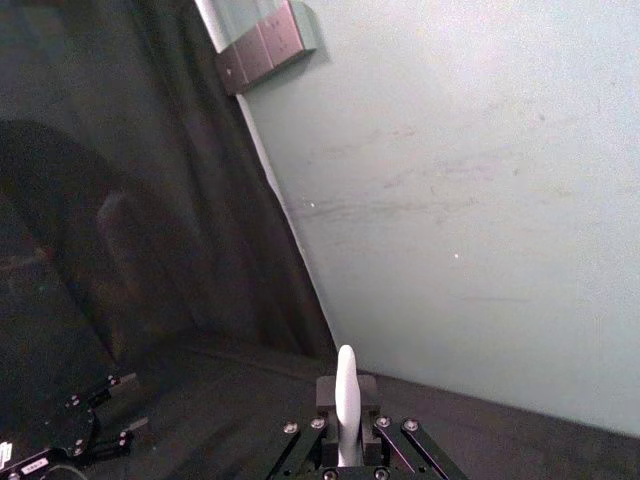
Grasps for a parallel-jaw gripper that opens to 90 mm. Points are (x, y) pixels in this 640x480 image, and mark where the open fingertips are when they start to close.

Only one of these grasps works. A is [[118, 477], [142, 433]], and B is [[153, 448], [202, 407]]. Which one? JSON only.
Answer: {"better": "A", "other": "finger_hits_object"}

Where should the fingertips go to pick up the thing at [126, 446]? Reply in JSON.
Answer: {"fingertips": [[136, 441], [138, 463]]}

